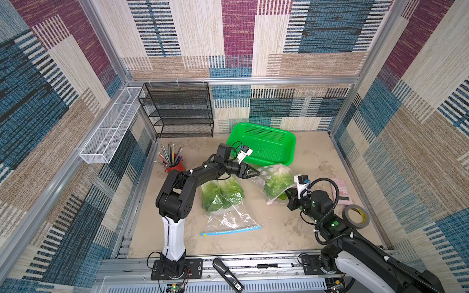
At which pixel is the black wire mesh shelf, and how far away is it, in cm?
(174, 109), 111.4 cm
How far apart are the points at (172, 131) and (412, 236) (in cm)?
131.0
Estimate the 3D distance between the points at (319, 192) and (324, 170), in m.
0.449
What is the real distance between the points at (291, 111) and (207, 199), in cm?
73.1
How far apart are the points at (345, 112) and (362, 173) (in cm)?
37.8
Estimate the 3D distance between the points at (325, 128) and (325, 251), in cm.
82.8
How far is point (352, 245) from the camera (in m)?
0.543
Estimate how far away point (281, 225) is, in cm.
85.6
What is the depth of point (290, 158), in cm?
98.7
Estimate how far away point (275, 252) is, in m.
0.805
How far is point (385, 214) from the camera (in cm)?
83.9
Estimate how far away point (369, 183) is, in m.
0.933
